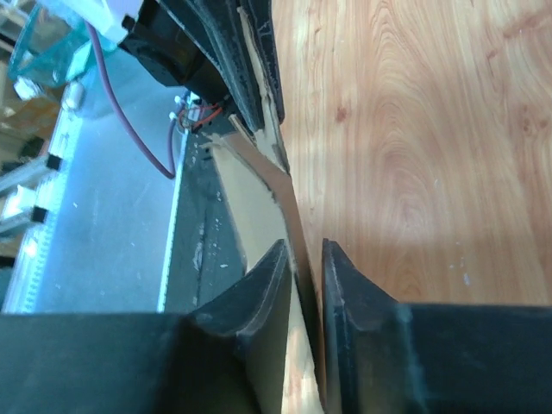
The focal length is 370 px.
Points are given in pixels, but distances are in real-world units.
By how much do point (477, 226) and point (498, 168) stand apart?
4.6 cm

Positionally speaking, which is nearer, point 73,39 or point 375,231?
point 375,231

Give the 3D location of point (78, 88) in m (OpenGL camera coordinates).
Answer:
(-0.419, 0.254, -0.821)

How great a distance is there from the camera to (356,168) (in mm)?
340

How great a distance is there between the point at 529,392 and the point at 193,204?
0.457 metres

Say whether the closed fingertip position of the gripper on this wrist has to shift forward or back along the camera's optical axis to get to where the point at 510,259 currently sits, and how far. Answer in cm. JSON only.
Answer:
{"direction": "forward", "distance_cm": 9.0}

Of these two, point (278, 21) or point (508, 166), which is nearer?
point (508, 166)

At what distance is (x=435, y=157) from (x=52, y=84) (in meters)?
0.966

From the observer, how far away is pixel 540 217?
23.5cm

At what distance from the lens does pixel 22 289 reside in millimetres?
696

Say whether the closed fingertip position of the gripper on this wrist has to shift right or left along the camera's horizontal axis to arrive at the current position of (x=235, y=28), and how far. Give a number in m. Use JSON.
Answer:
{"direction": "left", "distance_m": 0.020}

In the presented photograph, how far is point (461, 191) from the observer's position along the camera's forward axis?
27.3cm

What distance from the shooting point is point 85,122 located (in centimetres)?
76.3

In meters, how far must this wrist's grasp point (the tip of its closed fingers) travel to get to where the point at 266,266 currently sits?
0.038

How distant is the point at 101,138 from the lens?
0.696m

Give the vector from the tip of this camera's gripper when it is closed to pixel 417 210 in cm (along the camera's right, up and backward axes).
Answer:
(10.8, 1.5, -14.2)

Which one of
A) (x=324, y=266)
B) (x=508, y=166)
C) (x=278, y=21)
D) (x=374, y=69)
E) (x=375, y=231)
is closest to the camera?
(x=324, y=266)

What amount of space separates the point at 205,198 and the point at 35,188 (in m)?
0.548

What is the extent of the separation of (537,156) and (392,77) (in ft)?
0.497

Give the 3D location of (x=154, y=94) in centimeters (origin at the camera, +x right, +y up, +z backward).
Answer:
(-19.6, 18.4, -61.9)

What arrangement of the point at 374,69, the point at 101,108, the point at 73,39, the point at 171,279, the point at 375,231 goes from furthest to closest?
the point at 73,39 > the point at 101,108 > the point at 171,279 > the point at 374,69 > the point at 375,231

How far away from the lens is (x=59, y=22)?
3.059ft

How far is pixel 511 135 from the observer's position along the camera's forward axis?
0.262 metres

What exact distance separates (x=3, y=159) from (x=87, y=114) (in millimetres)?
3193

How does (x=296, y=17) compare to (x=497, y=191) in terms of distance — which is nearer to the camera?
(x=497, y=191)

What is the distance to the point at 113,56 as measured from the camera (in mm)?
784

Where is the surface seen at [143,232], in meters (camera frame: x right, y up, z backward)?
(-0.178, -0.034, -0.517)
